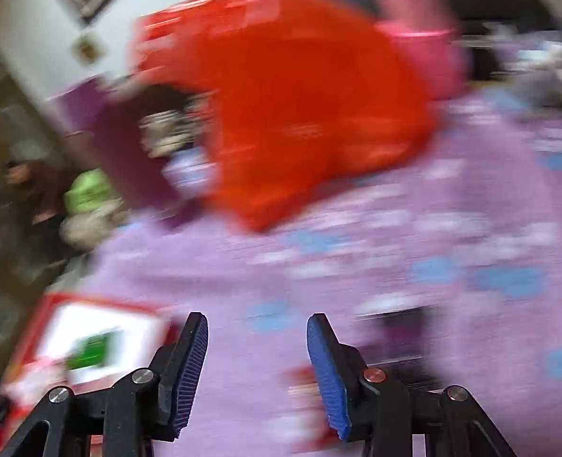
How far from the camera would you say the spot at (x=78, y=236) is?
around 73.0 inches
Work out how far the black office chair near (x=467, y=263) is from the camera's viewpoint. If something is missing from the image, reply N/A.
N/A
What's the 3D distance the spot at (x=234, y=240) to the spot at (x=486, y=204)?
around 9.4 inches
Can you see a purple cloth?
yes
